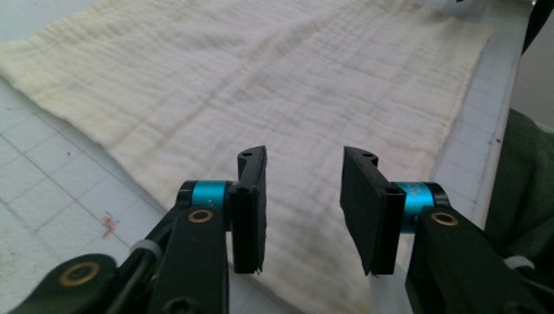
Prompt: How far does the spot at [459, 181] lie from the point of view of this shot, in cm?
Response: 16.0 cm

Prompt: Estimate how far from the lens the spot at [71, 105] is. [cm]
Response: 17.8 cm

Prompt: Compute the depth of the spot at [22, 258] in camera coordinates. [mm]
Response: 122 mm

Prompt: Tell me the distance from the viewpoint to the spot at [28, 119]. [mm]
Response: 169 mm

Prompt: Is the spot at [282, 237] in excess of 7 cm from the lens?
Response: yep

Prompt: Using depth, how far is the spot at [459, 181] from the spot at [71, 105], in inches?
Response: 9.4 in

